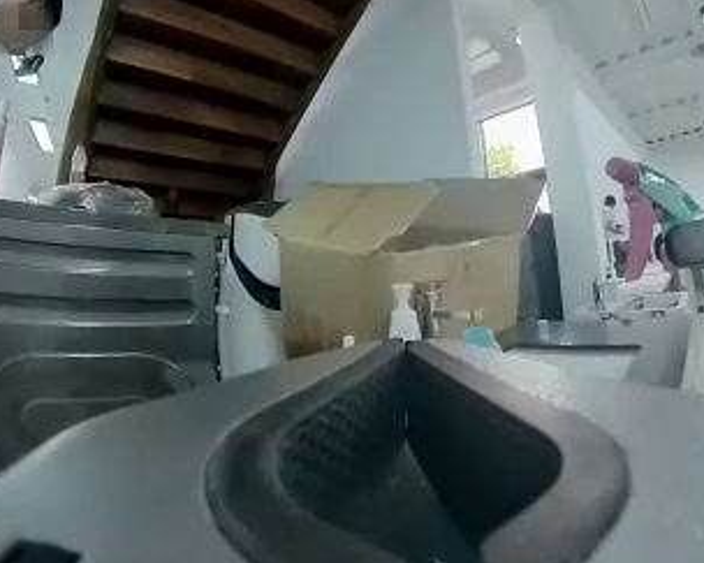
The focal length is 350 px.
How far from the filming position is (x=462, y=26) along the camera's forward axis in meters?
1.278

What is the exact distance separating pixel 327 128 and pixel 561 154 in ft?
4.765

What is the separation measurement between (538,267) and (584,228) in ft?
1.167

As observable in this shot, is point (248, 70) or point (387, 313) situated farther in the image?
point (248, 70)

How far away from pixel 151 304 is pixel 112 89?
1.675m

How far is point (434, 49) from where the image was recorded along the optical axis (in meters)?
1.342

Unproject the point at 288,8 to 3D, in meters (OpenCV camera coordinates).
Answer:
(-0.384, -1.395, 1.453)

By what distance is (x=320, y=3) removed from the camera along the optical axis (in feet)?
5.047

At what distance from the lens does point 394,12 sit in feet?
4.964

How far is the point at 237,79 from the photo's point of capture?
5.801ft

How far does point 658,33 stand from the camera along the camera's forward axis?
6.030 ft

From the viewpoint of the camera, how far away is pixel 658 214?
161 mm

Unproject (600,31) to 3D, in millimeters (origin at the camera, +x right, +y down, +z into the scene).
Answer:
(2136, -2015, 1985)

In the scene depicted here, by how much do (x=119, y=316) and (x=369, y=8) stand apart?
6.748 ft

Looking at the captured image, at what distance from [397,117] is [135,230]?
1.344 metres

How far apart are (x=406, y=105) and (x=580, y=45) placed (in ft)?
7.463

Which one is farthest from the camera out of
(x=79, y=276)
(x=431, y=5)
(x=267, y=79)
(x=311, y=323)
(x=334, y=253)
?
(x=267, y=79)

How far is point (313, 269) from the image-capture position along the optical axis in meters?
0.905

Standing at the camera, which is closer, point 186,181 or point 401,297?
point 401,297

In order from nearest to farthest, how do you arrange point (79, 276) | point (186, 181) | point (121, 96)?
point (79, 276) < point (121, 96) < point (186, 181)

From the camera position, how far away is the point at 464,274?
83.0cm

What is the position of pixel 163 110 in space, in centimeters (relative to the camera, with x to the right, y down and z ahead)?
(-112.2, -91.2, 174.2)
